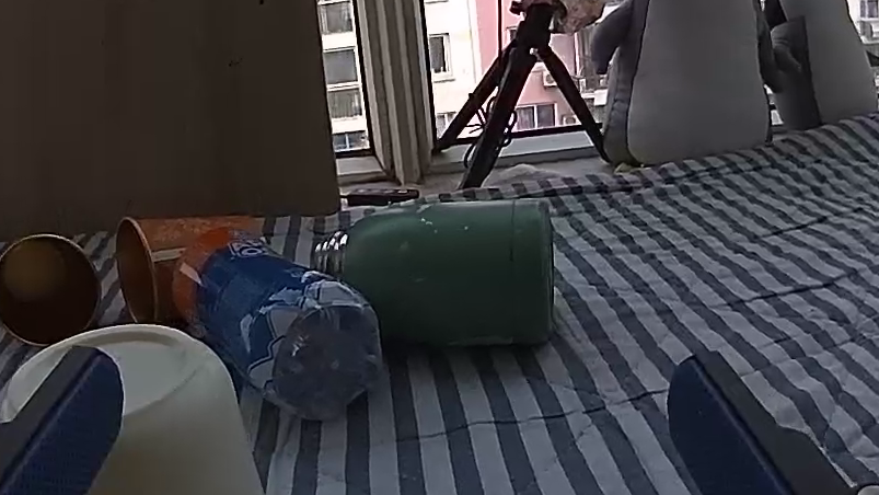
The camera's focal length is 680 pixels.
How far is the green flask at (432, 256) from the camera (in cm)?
35.2
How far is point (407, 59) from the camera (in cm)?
69.1
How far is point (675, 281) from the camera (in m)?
0.384
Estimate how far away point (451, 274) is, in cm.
32.8
